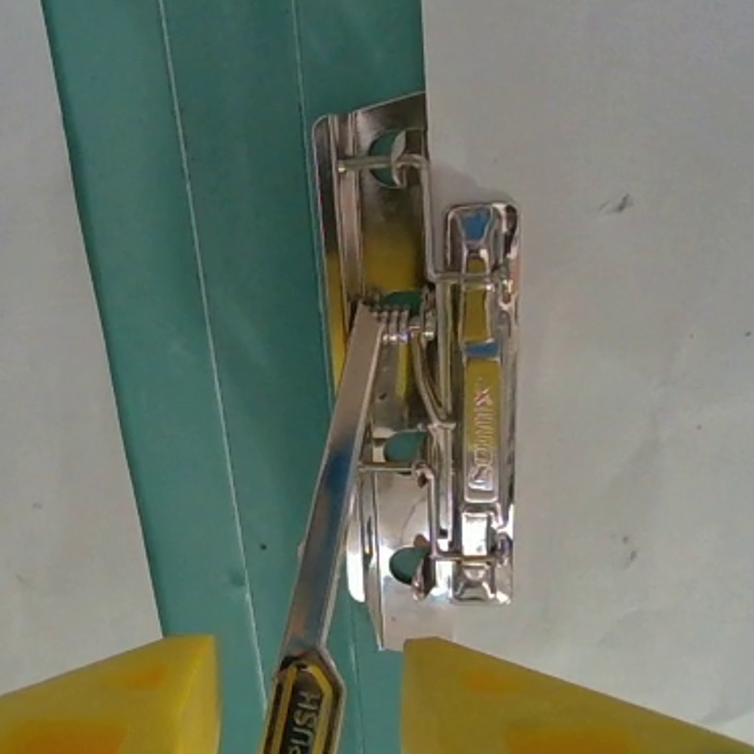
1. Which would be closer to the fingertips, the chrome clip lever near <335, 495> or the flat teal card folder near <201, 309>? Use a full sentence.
The fingertips lie closer to one of the chrome clip lever near <335, 495> and the flat teal card folder near <201, 309>: the chrome clip lever.
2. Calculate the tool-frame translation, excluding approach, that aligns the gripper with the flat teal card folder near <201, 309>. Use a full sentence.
The sideways and vertical offset from the gripper's axis to the flat teal card folder near <201, 309> is 0.7 inches left and 0.9 inches up.
